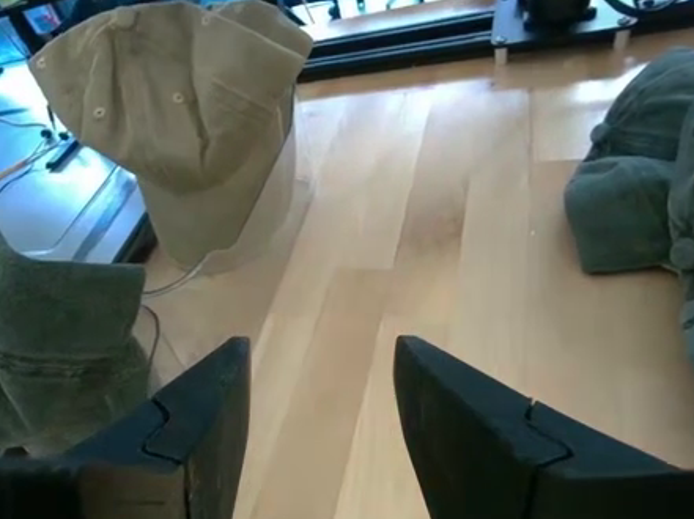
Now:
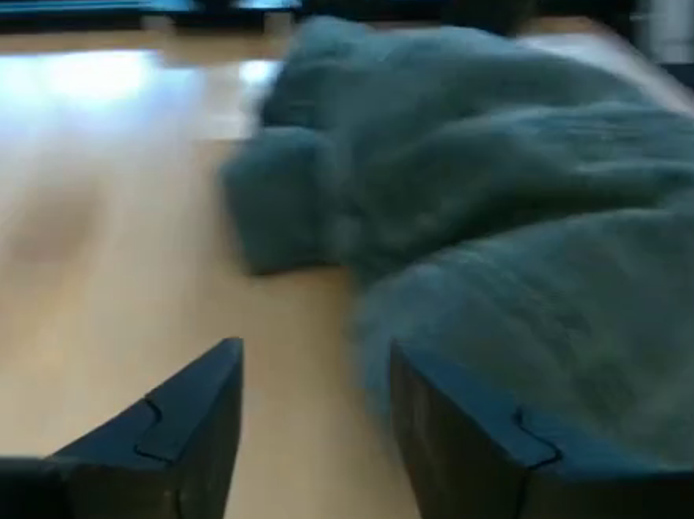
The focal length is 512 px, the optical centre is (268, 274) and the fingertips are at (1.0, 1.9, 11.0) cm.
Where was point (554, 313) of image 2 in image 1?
out of view
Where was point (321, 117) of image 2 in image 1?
[664, 146]
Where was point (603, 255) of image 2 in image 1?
out of view
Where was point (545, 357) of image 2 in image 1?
out of view
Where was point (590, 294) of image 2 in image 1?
out of view
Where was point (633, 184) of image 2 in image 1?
out of view
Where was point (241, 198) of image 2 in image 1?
[577, 212]
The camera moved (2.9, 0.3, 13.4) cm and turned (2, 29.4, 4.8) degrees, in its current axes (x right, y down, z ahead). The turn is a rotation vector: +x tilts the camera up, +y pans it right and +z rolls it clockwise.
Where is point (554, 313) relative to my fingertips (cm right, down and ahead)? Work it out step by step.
Match in image 1: out of view, so can't triangulate
Depth ≈ 13.4 cm
Right of the camera = (x - centre x) · depth / focal length = (554 - 268) · 13.4 / 512 = 7.5 cm
Down from the camera = (y - centre y) · depth / focal length = (313 - 274) · 13.4 / 512 = 1.0 cm
From the fingertips = (right, down, depth) - fingertips = (7.5, 1.0, 13.4) - (1.0, 1.9, 11.0) = (6.5, -0.9, 2.4) cm
Between the fingers? no
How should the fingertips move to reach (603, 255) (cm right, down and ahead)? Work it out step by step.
Match in image 1: out of view, so can't triangulate
Depth ≈ 13.5 cm
Right of the camera = (x - centre x) · depth / focal length = (603 - 268) · 13.5 / 512 = 8.8 cm
Down from the camera = (y - centre y) · depth / focal length = (255 - 274) · 13.5 / 512 = -0.5 cm
From the fingertips = (right, down, depth) - fingertips = (8.8, -0.5, 13.5) - (1.0, 1.9, 11.0) = (7.8, -2.4, 2.5) cm
Between the fingers? no
